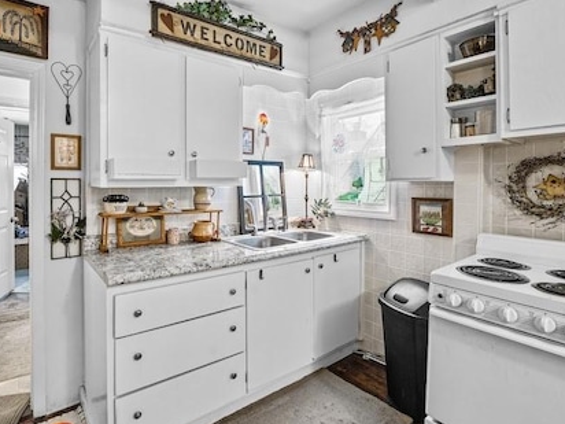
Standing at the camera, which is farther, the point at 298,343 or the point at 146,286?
the point at 298,343

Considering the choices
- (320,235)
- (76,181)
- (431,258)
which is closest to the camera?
(76,181)

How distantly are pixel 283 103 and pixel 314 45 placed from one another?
57 centimetres

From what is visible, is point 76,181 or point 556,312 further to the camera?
point 76,181

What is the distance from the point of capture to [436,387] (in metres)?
1.80

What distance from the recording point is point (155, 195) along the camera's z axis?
241 cm

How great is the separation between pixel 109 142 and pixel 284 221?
1.65 m

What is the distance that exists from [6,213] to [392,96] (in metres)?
4.47

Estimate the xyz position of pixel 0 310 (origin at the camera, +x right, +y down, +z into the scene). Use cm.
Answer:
(-303, 105, 350)

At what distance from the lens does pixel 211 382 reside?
2.01 meters

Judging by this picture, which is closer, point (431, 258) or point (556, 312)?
point (556, 312)

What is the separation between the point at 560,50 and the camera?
1.77 metres

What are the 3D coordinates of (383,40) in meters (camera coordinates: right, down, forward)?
(0.71, -1.25, 2.51)

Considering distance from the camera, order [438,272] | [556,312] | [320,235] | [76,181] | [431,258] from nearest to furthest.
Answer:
[556,312] < [438,272] < [76,181] < [431,258] < [320,235]

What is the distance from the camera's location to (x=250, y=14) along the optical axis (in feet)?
8.44

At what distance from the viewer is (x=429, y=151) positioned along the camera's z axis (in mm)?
2296

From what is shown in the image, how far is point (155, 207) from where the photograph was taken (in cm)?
238

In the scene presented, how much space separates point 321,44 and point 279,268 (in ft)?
6.41

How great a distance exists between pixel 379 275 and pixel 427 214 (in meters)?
0.61

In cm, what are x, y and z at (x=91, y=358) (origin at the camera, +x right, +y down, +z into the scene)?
(-114, 86, 201)

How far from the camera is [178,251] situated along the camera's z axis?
216cm

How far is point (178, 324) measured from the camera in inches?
72.2

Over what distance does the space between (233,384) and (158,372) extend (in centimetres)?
51
